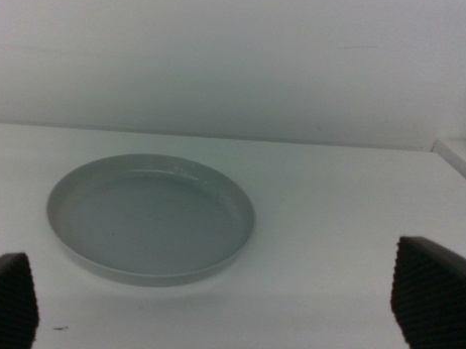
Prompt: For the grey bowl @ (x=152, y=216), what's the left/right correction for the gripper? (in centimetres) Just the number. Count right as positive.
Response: -4.9

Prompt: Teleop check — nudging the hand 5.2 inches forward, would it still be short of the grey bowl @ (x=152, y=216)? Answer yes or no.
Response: Yes

